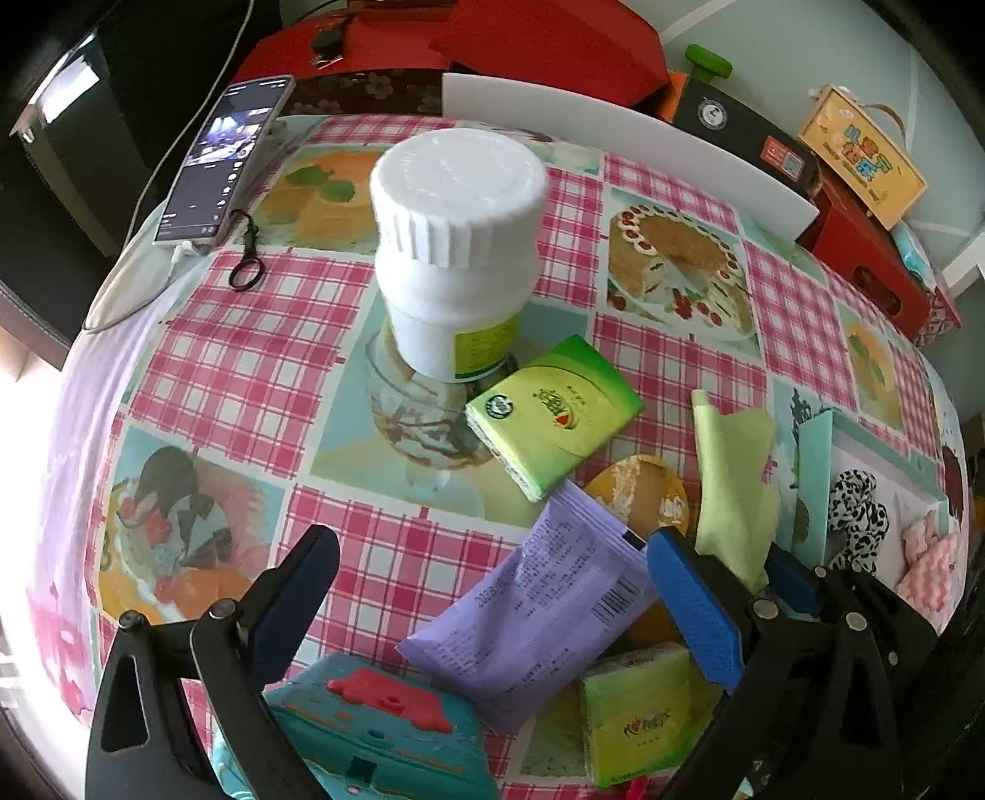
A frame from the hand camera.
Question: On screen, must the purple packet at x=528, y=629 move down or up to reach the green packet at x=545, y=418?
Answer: up

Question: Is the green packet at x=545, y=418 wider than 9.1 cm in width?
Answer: no

